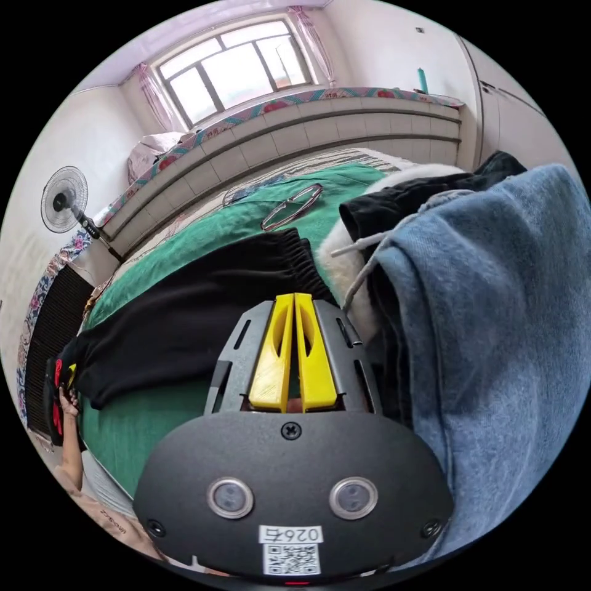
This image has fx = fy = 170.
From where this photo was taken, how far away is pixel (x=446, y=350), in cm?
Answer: 6.0 cm or so.
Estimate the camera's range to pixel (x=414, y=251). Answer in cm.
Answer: 6.8 cm.
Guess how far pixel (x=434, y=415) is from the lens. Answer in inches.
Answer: The depth is 2.4 in.
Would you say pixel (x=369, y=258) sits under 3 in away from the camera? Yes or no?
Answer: no
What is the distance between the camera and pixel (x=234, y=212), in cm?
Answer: Pixel (x=234, y=212) sits about 39.3 cm away.
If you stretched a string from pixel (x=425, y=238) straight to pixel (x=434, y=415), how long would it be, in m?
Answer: I'd say 0.091 m.
